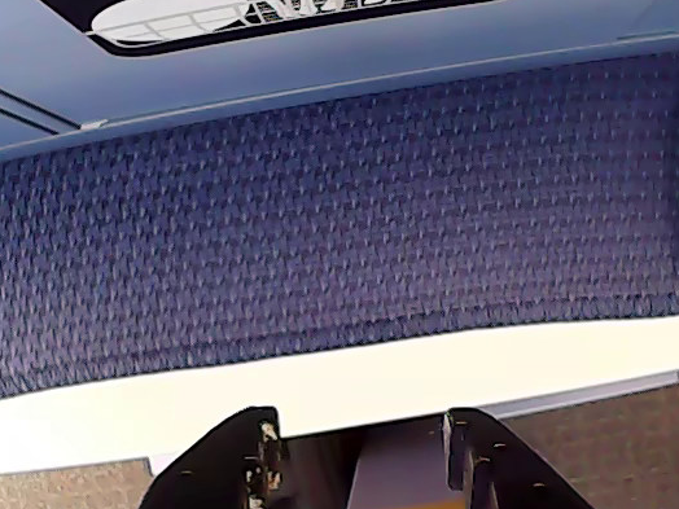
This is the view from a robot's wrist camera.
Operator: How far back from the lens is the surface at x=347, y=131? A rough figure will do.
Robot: 31 cm
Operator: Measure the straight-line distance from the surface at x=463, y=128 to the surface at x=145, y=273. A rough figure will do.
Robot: 13 cm
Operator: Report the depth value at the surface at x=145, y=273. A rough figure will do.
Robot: 32 cm
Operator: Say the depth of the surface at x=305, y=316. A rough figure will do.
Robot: 32 cm
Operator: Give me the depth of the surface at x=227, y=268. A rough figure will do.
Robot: 32 cm
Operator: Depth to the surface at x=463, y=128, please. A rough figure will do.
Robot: 31 cm
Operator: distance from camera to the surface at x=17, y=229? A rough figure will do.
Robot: 32 cm
